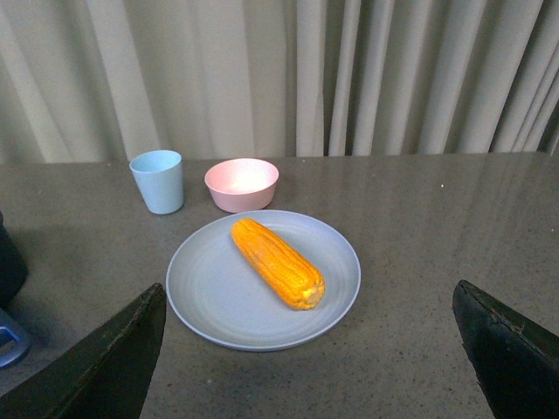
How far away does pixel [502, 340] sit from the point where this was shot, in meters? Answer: ~0.08 m.
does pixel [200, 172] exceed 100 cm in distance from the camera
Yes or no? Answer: No.
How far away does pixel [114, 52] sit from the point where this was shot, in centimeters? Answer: ~60 cm.
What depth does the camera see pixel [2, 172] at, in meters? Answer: ~0.69 m.
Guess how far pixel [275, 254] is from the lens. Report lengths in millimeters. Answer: ~396 mm.
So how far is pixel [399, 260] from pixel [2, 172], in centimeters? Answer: ~77 cm.
